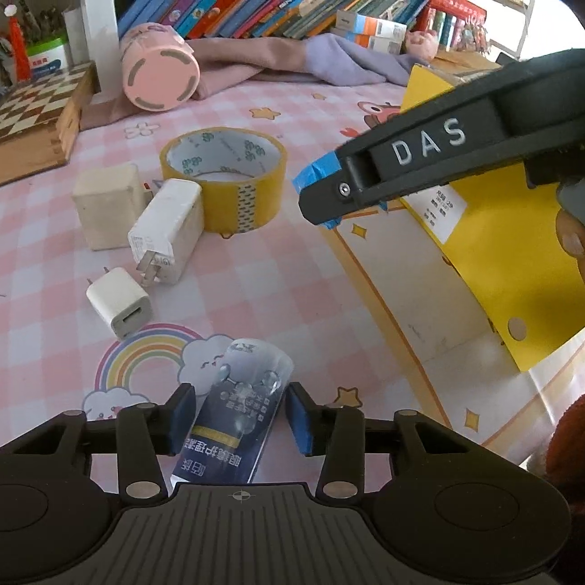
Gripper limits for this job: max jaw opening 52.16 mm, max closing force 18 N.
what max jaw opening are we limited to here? The max jaw opening is 52.16 mm.
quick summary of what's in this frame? A black two-jaw gripper is around a dark blue labelled item on a pink checked cloth, with white chargers, a roll of tape, a chess board box and books beyond, and another black tool marked DAS at the right.
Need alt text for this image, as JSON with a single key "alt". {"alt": "Wrist camera view of a black gripper over a pink checked cloth with white chargers, a roll of tape and a rainbow print"}
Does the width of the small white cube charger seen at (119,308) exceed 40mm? Nope
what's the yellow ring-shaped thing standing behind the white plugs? It's a roll of packing tape.
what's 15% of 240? 15% of 240 is 36.
